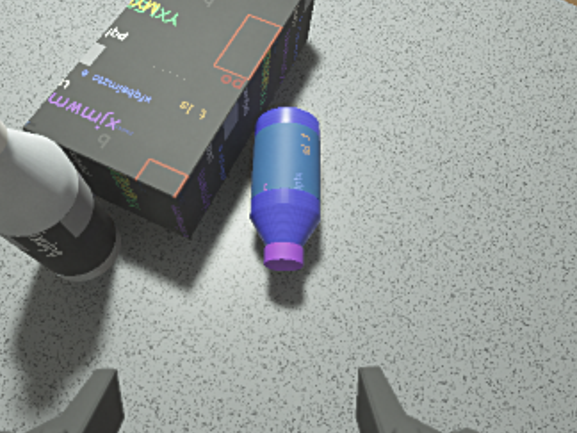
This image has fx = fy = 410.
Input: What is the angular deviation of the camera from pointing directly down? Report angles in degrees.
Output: 26 degrees
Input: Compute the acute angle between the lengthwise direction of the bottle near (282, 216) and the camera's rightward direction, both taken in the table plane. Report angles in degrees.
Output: 89 degrees
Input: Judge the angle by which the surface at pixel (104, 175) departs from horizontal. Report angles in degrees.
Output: 89 degrees
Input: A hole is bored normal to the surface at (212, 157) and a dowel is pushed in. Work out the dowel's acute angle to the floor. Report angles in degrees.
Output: 1 degree
